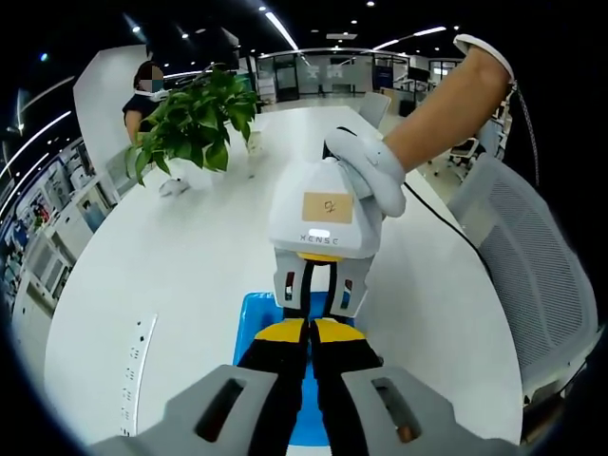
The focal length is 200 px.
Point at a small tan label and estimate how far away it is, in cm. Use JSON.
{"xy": [321, 206], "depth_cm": 10.1}
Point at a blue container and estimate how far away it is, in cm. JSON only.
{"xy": [260, 313], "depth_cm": 23.0}
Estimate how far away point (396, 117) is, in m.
3.894
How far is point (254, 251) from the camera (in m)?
0.338
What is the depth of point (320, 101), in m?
5.007
